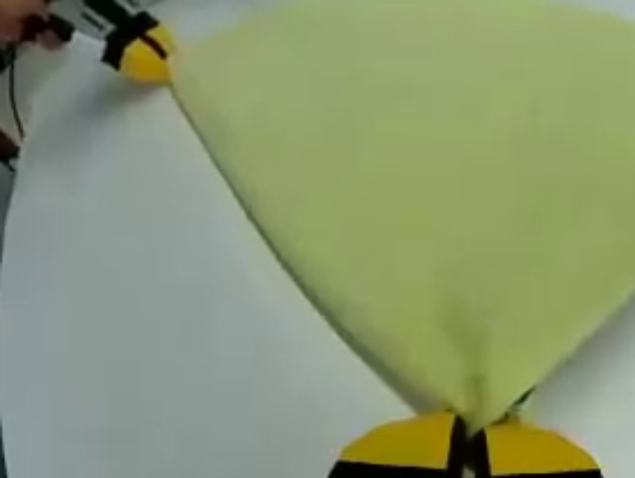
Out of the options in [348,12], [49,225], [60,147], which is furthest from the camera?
[60,147]

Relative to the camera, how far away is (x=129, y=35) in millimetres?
352

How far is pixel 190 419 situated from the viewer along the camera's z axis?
158mm

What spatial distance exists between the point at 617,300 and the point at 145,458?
16.4cm

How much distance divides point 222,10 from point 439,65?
32.2 cm

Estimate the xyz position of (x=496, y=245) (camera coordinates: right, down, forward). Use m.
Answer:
(0.057, 0.003, 0.147)

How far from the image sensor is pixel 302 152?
228mm

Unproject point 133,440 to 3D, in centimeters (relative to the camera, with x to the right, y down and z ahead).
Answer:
(-7.2, 7.3, 16.1)

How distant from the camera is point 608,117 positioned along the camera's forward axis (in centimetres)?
16.4

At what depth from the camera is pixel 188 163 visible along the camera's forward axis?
268 millimetres

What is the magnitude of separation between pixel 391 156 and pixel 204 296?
0.317 ft

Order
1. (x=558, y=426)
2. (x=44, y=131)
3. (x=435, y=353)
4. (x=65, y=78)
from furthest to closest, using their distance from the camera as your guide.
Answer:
(x=65, y=78) → (x=44, y=131) → (x=435, y=353) → (x=558, y=426)

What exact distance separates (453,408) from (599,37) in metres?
0.203

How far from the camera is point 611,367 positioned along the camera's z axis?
0.373 ft

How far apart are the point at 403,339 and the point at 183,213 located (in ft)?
0.454

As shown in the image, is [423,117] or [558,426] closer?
[558,426]

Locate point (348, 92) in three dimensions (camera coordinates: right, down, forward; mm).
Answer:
(15, -77, 250)

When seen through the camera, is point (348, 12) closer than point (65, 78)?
Yes

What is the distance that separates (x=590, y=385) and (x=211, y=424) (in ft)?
0.391

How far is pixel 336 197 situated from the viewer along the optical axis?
0.643 feet

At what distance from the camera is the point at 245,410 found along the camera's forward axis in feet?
0.500

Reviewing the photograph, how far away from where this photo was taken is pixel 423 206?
0.173 m

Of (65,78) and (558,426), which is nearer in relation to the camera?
(558,426)
